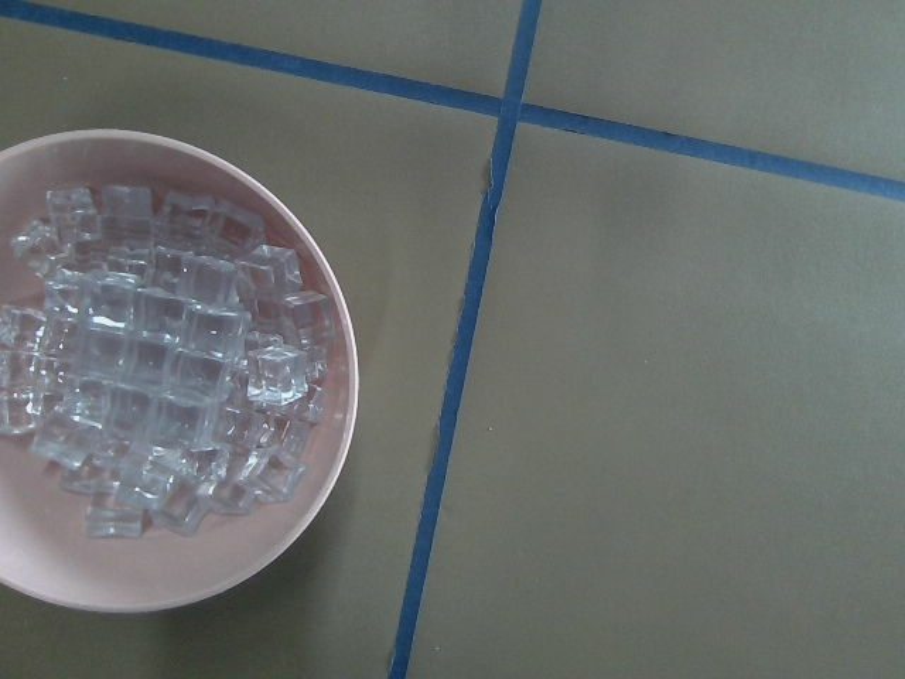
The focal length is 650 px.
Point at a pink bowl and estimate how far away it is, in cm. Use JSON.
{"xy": [164, 569], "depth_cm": 30.7}
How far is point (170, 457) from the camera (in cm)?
32.1
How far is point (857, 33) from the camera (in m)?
0.360
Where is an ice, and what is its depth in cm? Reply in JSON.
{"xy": [275, 367], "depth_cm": 31.8}
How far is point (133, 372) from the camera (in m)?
0.313
